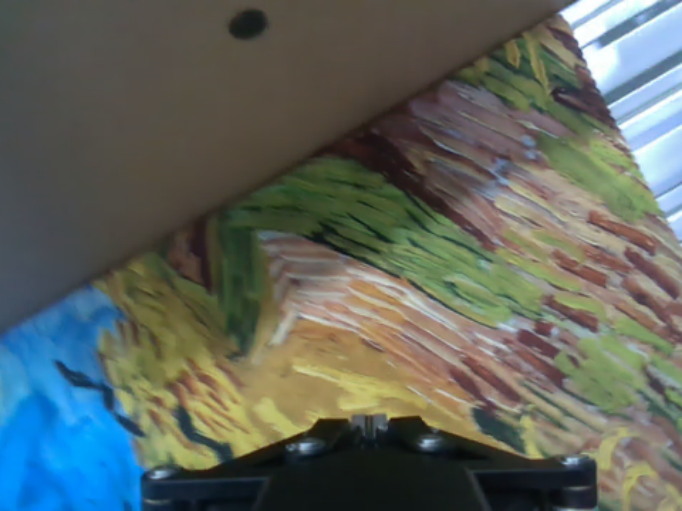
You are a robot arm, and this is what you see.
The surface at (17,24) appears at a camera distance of thirty centimetres.
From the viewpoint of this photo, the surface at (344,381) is fifty centimetres away.
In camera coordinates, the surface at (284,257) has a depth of fifty centimetres.
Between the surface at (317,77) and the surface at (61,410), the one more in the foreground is the surface at (317,77).
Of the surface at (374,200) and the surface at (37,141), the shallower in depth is the surface at (37,141).
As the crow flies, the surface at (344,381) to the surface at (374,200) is fourteen centimetres.
